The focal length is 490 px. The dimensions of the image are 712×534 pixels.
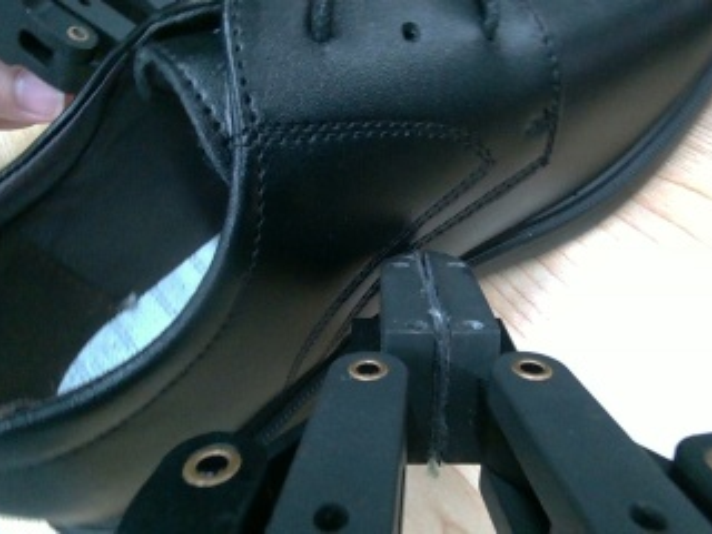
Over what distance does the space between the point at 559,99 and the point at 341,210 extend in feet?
0.250

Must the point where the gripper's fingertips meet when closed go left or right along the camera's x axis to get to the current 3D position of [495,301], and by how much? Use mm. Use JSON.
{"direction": "right", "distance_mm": 30}

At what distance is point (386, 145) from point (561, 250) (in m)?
0.090

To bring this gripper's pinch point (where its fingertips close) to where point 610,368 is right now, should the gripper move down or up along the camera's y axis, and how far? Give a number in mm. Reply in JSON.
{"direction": "down", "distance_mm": 22}

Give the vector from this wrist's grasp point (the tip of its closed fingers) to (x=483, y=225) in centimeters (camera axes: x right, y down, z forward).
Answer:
(2.0, -1.8, 1.9)

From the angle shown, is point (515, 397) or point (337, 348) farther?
point (337, 348)

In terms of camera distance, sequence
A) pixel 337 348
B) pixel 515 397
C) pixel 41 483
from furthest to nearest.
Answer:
pixel 337 348 → pixel 41 483 → pixel 515 397

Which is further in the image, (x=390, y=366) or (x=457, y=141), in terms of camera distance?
(x=457, y=141)

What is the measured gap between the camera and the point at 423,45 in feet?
0.299

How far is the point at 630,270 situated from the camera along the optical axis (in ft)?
0.468

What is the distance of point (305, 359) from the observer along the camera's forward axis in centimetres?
11.0

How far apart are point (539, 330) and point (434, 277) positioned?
2.60 inches

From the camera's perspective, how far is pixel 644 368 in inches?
5.11

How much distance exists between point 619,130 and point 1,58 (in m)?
0.176

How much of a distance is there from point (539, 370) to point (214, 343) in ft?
0.179

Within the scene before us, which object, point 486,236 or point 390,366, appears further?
point 486,236

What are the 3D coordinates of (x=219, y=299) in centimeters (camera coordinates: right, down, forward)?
(-2.3, 0.5, 8.2)

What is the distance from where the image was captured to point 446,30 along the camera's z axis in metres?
0.093

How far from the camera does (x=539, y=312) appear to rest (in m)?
0.146

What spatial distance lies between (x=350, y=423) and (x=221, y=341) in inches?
1.41

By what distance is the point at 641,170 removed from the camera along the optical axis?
151 mm

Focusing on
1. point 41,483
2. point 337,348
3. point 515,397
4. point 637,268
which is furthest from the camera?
point 637,268

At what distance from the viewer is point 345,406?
0.210 ft

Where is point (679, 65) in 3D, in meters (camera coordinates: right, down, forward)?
(0.095, -0.059, 0.137)

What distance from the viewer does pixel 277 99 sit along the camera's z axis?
0.268 ft

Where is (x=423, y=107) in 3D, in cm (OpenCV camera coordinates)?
(1.3, -3.0, 9.1)

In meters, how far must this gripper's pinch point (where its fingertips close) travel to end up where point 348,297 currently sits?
0.017
